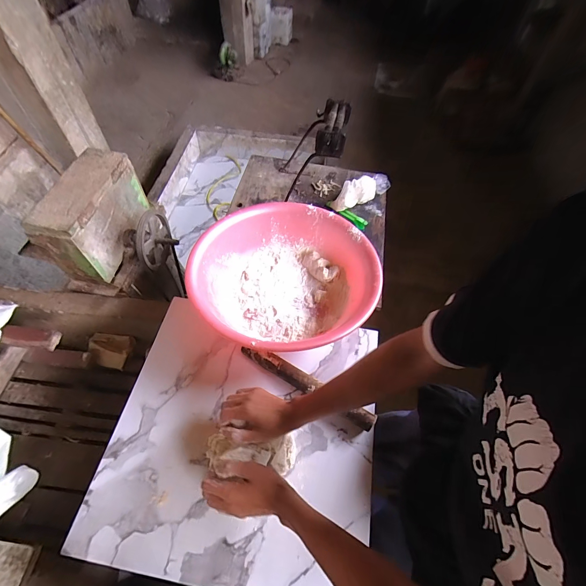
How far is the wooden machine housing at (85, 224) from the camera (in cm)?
95.7
